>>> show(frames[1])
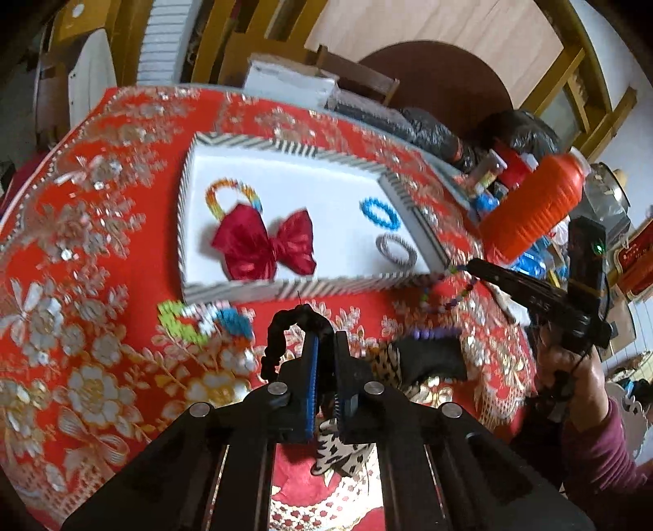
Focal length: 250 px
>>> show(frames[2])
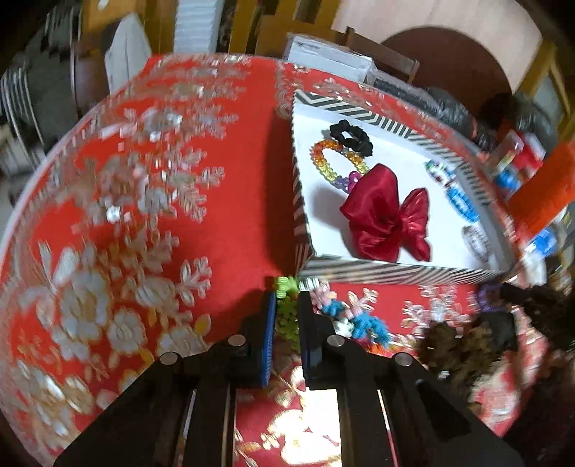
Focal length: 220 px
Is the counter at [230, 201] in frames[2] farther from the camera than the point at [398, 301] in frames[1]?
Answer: no
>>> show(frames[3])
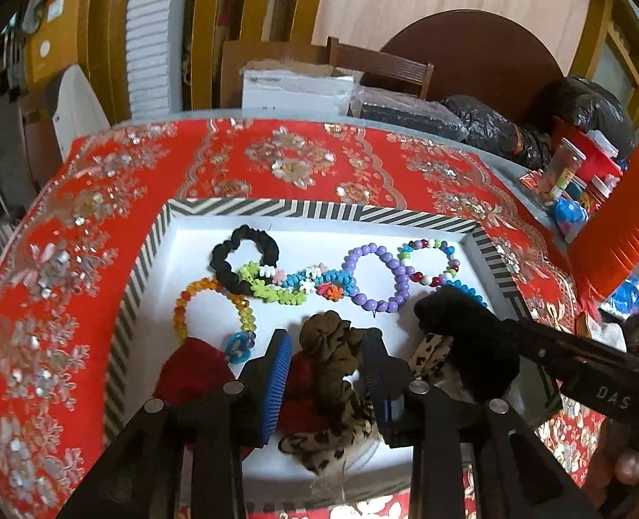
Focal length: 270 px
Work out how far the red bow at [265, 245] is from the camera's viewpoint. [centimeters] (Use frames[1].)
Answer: 22 cm
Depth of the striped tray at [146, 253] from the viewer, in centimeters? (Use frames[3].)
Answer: 18 cm
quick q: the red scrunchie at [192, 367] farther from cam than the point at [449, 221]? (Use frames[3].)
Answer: no
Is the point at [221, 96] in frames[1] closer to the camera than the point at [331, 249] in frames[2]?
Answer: no
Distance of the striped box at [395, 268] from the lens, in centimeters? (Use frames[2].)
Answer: 13 cm
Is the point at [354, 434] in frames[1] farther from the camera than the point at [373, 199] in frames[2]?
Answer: no
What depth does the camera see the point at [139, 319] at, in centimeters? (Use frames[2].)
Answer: 10 cm
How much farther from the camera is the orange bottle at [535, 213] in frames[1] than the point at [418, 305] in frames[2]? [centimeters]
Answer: 22 cm
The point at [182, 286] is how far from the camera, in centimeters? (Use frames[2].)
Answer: 12 cm
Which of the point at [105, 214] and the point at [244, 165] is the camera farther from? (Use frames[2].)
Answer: the point at [244, 165]
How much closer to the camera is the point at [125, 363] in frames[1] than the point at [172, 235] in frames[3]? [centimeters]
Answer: 9 cm
